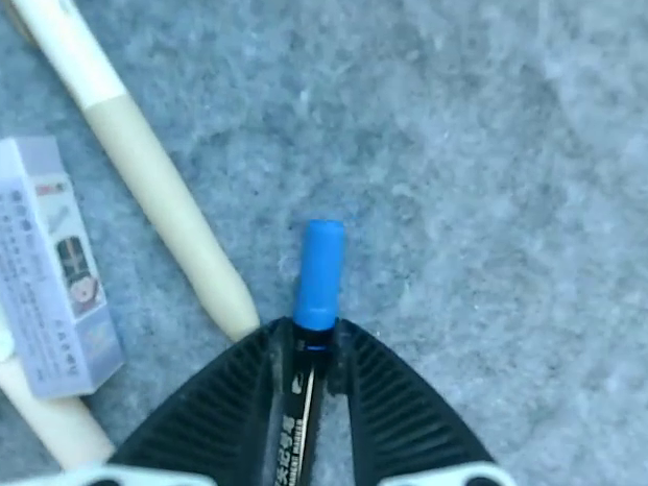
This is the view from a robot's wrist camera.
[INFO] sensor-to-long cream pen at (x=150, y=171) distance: 104 millimetres
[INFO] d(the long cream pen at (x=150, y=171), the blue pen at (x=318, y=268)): 43 millimetres
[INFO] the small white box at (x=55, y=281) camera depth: 104 millimetres
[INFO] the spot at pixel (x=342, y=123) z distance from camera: 107 millimetres
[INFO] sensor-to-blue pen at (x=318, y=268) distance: 109 millimetres
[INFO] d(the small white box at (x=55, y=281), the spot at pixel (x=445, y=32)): 100 millimetres
